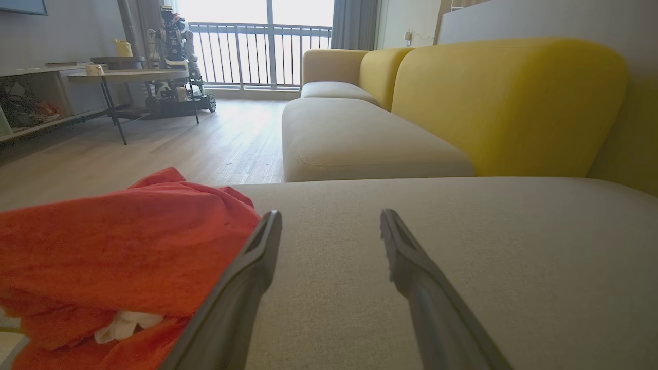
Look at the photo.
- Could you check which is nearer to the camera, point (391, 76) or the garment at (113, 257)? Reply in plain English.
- Looking at point (391, 76) and the garment at (113, 257), what sits nearer the lens is the garment at (113, 257).
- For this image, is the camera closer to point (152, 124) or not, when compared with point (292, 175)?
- no
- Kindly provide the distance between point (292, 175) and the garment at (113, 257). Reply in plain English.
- The distance from point (292, 175) to the garment at (113, 257) is 54.2 cm.
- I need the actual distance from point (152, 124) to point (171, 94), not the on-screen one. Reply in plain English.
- Point (152, 124) and point (171, 94) are 40.1 cm apart.
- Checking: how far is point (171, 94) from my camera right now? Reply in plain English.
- Relative to the camera, point (171, 94) sits at a depth of 233.5 cm.
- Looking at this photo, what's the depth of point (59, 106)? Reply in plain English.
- Judging by eye, point (59, 106) is 164.2 cm from the camera.
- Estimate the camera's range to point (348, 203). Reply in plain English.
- In camera coordinates, point (348, 203) has a depth of 40.5 cm.
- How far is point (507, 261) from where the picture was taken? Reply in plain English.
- The distance from the camera to point (507, 261) is 29.2 cm.
